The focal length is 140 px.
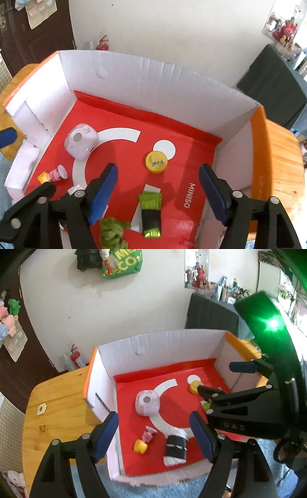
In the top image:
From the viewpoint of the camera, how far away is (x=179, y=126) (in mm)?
199

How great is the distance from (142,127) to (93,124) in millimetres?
75

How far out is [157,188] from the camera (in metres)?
0.158

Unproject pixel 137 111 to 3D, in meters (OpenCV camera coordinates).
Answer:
(-0.023, -0.020, 0.204)

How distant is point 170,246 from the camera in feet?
0.378

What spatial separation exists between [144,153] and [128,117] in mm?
65

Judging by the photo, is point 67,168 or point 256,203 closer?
point 256,203

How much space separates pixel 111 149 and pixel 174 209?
0.375ft

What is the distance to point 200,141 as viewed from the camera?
199 mm

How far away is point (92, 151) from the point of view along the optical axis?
0.178m

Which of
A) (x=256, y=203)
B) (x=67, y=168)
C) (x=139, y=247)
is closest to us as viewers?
(x=256, y=203)

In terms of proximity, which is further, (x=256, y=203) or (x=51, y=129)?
(x=51, y=129)

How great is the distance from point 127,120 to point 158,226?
6.09 inches

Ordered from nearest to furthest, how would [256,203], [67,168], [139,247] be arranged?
[256,203], [139,247], [67,168]

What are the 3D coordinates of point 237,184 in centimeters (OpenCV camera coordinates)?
(8.5, 5.9, 11.3)

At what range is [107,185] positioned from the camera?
8.7 cm

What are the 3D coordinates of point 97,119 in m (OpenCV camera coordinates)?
(-0.088, -0.008, 0.208)

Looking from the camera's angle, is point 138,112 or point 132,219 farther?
point 138,112

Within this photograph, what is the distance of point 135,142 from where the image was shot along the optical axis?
0.193m

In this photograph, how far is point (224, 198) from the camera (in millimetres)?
65

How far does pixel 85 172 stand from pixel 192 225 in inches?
6.03

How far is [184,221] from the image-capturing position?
134 millimetres
